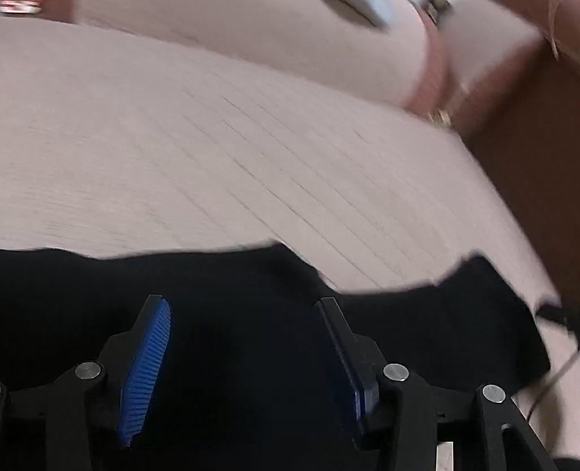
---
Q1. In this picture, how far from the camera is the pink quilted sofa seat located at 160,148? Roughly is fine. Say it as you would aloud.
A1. Ten inches

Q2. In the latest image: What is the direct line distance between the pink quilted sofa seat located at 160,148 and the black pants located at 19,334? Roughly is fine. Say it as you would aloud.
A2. Seven inches

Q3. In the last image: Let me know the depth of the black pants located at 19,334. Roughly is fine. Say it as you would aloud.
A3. Four inches

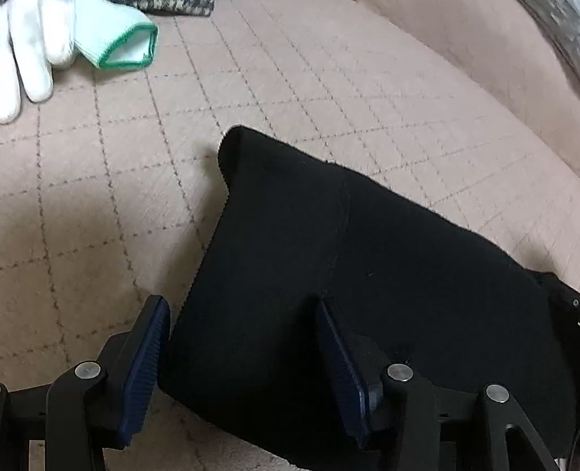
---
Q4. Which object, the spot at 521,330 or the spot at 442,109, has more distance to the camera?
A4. The spot at 442,109

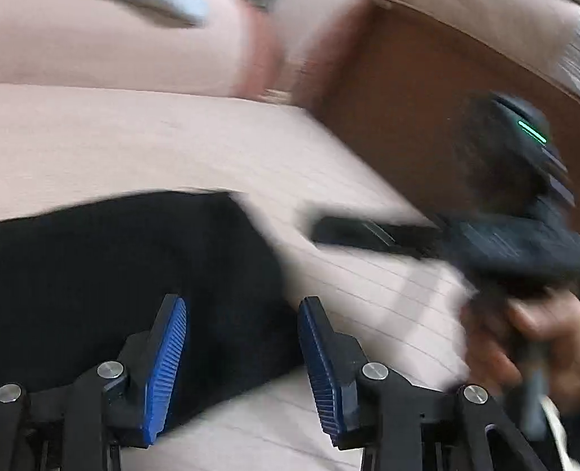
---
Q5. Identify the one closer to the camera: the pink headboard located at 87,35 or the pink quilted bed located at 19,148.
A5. The pink quilted bed

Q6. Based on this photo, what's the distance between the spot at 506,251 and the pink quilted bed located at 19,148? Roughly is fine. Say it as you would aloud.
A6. Sixteen inches

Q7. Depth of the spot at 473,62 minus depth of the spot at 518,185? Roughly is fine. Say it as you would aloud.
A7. Fifteen inches

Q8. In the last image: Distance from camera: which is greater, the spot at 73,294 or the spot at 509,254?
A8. The spot at 73,294

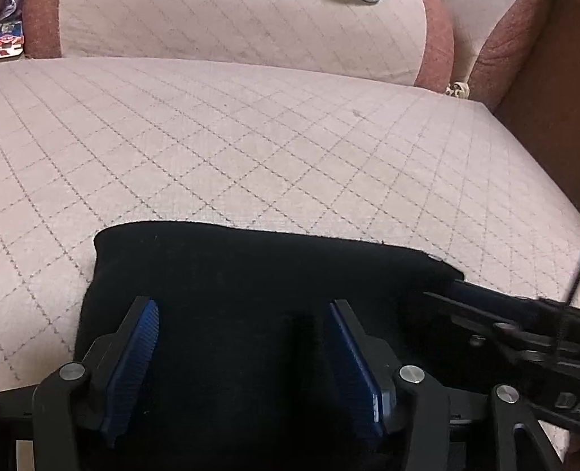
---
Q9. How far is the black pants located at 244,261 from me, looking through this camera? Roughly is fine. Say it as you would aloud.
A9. Six inches

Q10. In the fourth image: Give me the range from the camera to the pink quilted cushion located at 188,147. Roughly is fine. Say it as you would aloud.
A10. Eleven inches

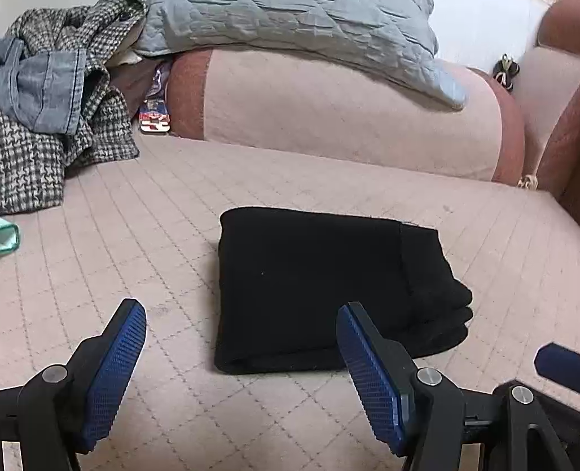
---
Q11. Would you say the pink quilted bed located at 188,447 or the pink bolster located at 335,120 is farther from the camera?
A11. The pink bolster

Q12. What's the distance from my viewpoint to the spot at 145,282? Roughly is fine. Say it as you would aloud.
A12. Eleven inches

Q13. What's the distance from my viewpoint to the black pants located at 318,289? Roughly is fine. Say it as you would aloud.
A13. Ten inches

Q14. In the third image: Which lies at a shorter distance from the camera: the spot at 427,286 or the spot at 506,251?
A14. The spot at 506,251

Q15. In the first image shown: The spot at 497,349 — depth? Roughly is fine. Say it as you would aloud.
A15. Eleven inches

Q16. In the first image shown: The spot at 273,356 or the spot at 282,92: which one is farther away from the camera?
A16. The spot at 282,92

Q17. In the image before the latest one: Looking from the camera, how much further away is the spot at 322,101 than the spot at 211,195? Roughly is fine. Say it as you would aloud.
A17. Six inches

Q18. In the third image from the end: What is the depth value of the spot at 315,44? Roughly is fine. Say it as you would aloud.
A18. Twenty-seven inches

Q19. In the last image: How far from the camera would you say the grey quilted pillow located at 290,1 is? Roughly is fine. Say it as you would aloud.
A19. Twenty-one inches

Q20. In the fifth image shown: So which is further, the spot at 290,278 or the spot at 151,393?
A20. The spot at 290,278

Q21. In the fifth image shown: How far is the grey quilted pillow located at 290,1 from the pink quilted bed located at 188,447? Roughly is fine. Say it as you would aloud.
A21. Twenty-six inches

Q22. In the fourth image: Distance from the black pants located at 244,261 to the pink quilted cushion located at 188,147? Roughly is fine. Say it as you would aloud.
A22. Seven inches

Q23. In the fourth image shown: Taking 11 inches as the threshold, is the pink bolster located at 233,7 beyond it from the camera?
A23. Yes

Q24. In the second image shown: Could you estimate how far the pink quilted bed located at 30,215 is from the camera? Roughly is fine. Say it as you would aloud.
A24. Four inches

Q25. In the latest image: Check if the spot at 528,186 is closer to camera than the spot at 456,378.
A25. No

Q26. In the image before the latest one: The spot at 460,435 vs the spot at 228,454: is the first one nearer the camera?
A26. Yes

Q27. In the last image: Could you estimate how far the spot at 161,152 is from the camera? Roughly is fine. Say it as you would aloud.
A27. Twenty-one inches

